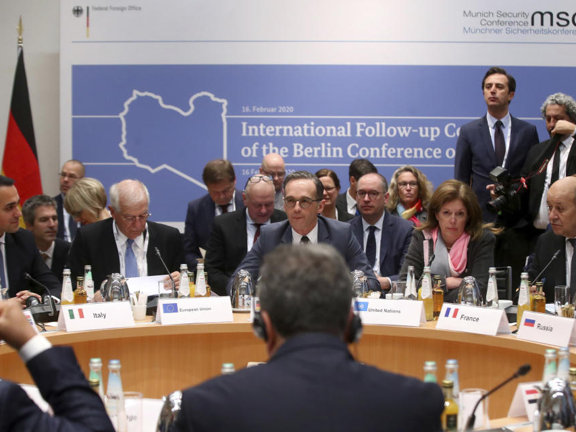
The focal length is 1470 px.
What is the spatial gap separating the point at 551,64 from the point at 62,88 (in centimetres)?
406

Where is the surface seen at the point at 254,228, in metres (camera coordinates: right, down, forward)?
(-0.22, 0.08, 9.59)

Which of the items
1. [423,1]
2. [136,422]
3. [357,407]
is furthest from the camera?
[423,1]

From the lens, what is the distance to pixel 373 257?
9.71m

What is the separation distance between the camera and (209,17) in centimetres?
1215

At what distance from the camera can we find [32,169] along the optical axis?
12767mm

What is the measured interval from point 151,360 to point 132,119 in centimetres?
599

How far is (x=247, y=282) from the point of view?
7.21 meters

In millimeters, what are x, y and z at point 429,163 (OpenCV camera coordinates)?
(1188, -440, 12375)

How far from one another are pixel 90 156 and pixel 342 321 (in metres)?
9.68

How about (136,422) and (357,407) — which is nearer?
(357,407)

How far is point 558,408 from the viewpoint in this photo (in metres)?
3.81

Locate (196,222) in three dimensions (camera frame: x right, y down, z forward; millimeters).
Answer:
(-671, 47, 10816)

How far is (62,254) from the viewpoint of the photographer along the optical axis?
9.86 metres

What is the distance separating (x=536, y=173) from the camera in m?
10.1

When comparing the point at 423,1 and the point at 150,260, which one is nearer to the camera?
the point at 150,260

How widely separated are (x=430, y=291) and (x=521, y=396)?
103 inches

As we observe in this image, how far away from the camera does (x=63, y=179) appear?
1196 centimetres

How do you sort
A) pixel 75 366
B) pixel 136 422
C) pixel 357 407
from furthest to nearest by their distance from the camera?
pixel 136 422, pixel 75 366, pixel 357 407

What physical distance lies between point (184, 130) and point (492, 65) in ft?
8.60

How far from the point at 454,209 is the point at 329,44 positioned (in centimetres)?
454

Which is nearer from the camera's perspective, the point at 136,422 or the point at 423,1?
the point at 136,422

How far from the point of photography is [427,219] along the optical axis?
8.36m
